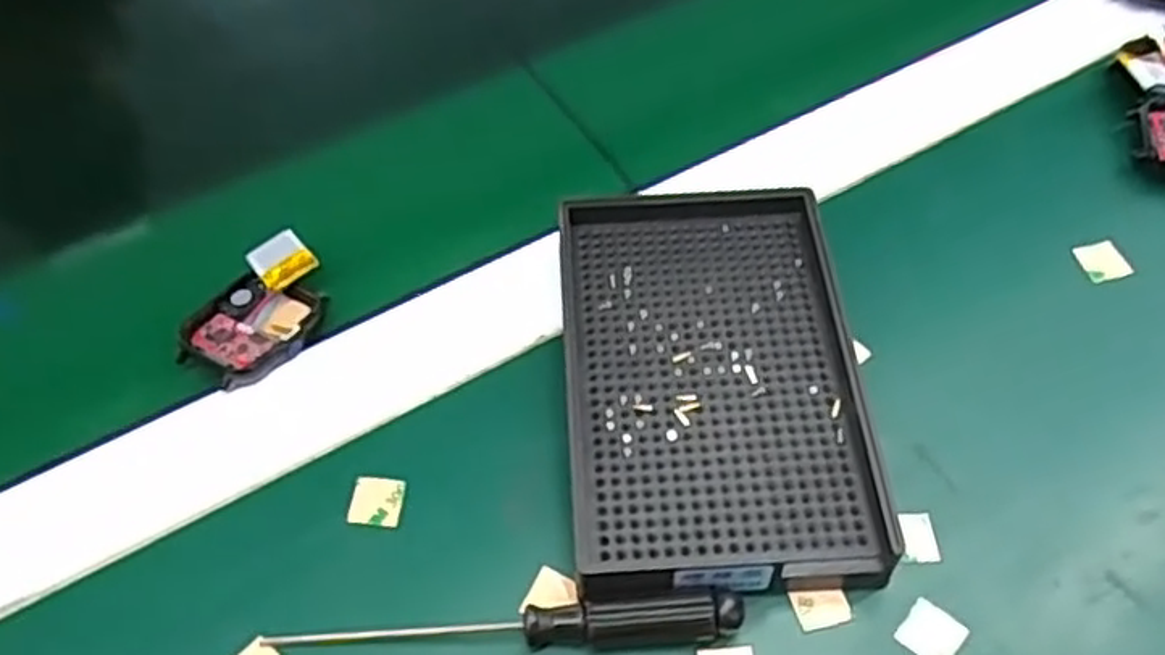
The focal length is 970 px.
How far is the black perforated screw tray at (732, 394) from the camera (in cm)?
31.2
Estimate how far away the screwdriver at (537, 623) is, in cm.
27.0
